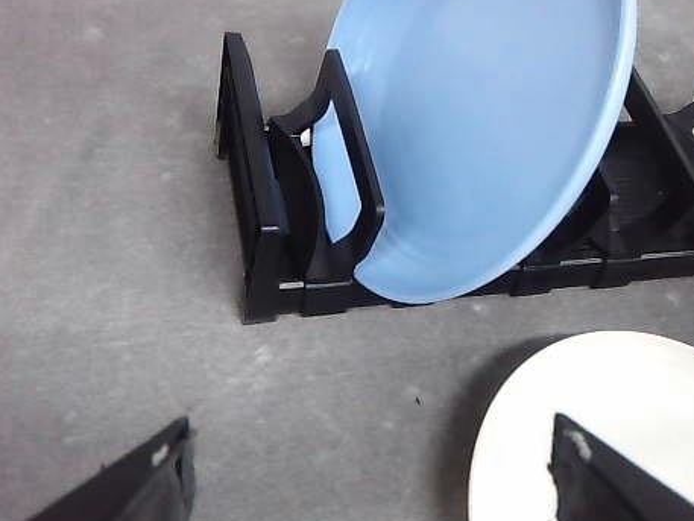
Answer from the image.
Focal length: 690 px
Comparing point (630, 125) with point (394, 506), the object at greater depth is point (630, 125).
Comparing point (196, 151) with point (29, 301), the object at greater depth is point (196, 151).
Comparing point (511, 227) with the white plate at (641, 441), the object at greater depth is the white plate at (641, 441).
